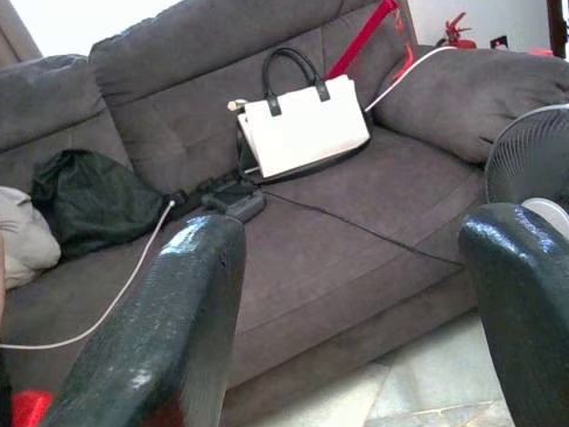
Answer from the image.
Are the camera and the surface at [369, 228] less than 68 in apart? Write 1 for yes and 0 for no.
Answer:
1
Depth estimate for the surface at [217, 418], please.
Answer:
The camera is 3.2 in from the surface at [217, 418].
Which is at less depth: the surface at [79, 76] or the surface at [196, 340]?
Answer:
The surface at [196, 340] is in front.
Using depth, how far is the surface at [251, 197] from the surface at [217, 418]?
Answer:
Best guess: 36.3 in.
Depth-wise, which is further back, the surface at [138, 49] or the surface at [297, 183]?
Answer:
The surface at [138, 49], I'd say.
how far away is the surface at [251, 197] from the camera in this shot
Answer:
39.3 in from the camera.
